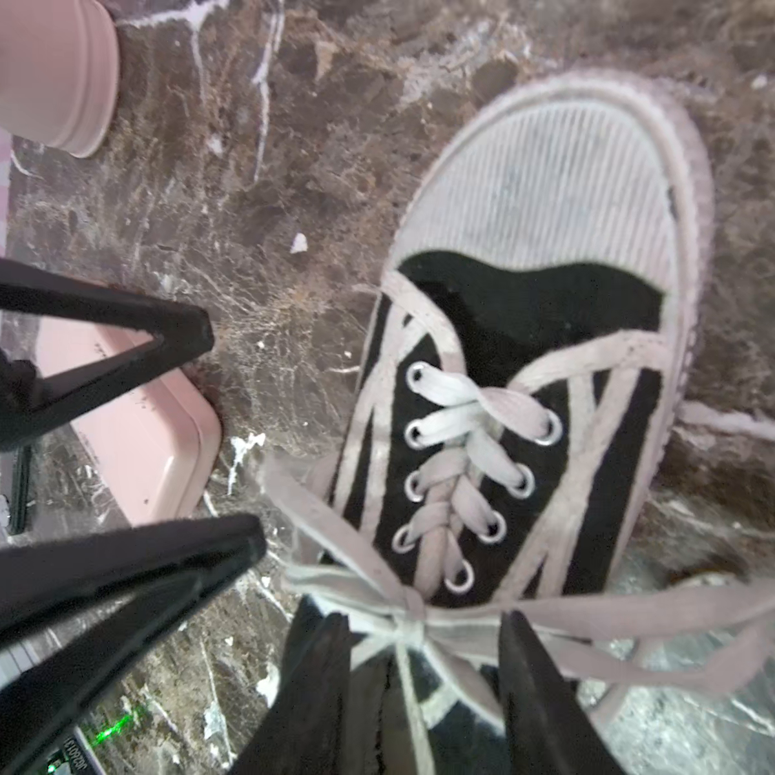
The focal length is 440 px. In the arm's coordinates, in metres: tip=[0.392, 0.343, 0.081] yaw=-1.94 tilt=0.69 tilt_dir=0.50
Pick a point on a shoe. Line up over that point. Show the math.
Shoe: at (470, 512)
Spot straight below the gripper: (442, 614)
Gap right in the picture: about 0.000 m
Gap up in the picture: about 0.019 m
Picture right, in the arm's axes = (cos(yaw), sin(yaw)) = (cos(-1.94), sin(-1.94)) = (-0.361, -0.933)
Picture up, in the arm's axes = (-sin(yaw), cos(yaw)) = (0.933, -0.361)
Move = gap right * picture right + gap up * picture up = 0.000 * (-0.361, -0.933) + 0.019 * (0.933, -0.361) = (0.018, -0.007) m
Goal = tip + move = (0.392, 0.343) + (0.018, -0.007) = (0.410, 0.336) m
Distance to move = sqrt(0.018^2 + (-0.007)^2) = 0.019 m
Lined up already (within 0.02 m)? 0.019 < 0.02, so yes
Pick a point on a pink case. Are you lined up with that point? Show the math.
Pink case: at (151, 437)
Spot straight below the gripper: (442, 614)
Gap right in the picture: about -0.187 m
Gap up in the picture: about 0.022 m
Picture right, in the arm's axes = (cos(yaw), sin(yaw)) = (cos(-1.94), sin(-1.94)) = (-0.361, -0.933)
Picture up, in the arm's axes = (-sin(yaw), cos(yaw)) = (0.933, -0.361)
Move = gap right * picture right + gap up * picture up = -0.187 * (-0.361, -0.933) + 0.022 * (0.933, -0.361) = (0.088, 0.167) m
Goal = tip + move = (0.392, 0.343) + (0.088, 0.167) = (0.480, 0.510) m
Distance to move = sqrt(0.088^2 + 0.167^2) = 0.189 m
Lined up (within 0.02 m)? 0.189 >= 0.02, so no
